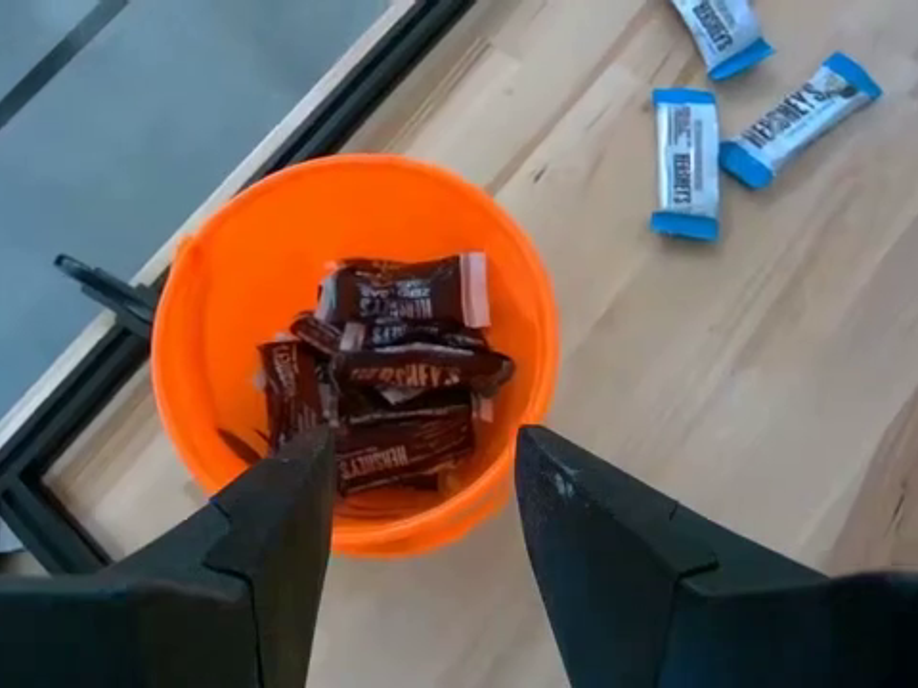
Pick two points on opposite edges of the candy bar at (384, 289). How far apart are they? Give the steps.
Physical size ~ 6.9 cm
Edge pixels: (322, 289), (484, 289)
Size in the image = 484 - 322 = 162 px
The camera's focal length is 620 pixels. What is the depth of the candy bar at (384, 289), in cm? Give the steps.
Distance = focal length * physical size / size in the image = 620 * 6.9 / 162 = 26.4 cm
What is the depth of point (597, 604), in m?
0.075
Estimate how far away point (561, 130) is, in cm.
36.2
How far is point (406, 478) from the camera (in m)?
0.291
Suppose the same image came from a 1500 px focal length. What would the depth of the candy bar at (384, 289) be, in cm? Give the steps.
Distance = focal length * physical size / size in the image = 1500 * 6.9 / 162 = 63.9 cm
